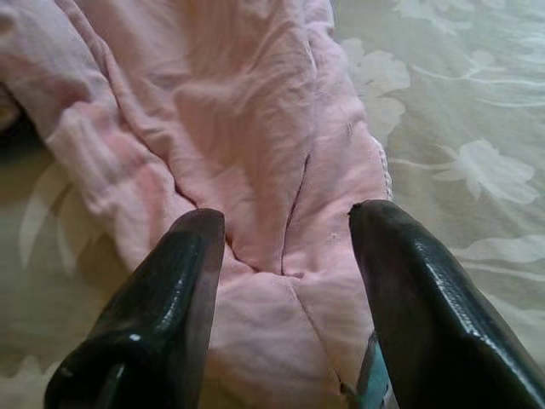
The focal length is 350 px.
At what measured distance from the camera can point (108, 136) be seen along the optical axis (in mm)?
149

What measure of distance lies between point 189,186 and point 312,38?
105mm

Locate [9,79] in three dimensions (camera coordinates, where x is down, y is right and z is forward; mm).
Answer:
(-51, -110, 144)

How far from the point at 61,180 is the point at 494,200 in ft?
0.677

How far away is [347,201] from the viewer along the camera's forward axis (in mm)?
139

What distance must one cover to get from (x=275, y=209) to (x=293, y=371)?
0.190ft

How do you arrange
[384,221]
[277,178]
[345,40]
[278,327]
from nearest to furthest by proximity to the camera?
[384,221] < [278,327] < [277,178] < [345,40]

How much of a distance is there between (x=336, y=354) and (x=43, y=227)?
134 millimetres

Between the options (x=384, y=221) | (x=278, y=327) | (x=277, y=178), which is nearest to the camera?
(x=384, y=221)

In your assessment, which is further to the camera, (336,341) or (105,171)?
(105,171)

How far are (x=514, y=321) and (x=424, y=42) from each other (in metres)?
0.180

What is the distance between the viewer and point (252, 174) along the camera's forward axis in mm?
140

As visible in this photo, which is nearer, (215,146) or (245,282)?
(245,282)

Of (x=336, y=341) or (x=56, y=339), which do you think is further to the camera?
(x=56, y=339)

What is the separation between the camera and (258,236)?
0.434 feet

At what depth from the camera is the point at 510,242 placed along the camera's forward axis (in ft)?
0.496

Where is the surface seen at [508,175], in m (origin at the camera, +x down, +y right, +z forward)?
(-0.012, 0.121, 0.170)

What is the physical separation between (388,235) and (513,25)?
0.252 meters

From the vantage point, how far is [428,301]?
6.0 cm

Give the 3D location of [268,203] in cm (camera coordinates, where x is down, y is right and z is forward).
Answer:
(0.2, -0.1, 13.5)

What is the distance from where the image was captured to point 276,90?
0.142 m

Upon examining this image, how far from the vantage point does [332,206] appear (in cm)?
13.7

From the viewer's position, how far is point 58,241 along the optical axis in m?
0.147
